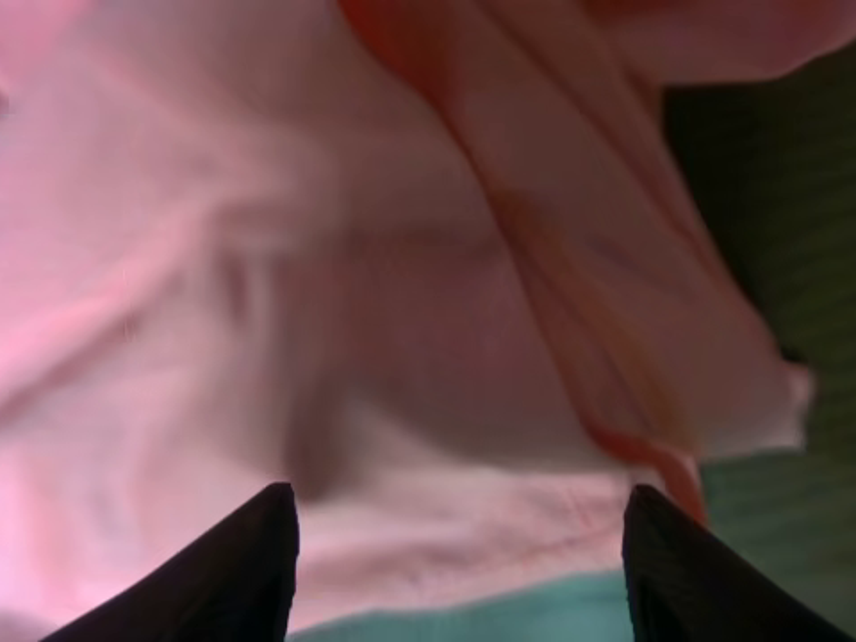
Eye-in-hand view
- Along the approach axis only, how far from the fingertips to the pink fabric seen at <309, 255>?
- ~0.7 in
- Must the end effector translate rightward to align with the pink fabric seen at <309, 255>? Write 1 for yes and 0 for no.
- 0
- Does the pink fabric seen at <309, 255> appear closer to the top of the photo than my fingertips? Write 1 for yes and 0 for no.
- 1
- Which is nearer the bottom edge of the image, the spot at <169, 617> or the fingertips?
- the spot at <169, 617>
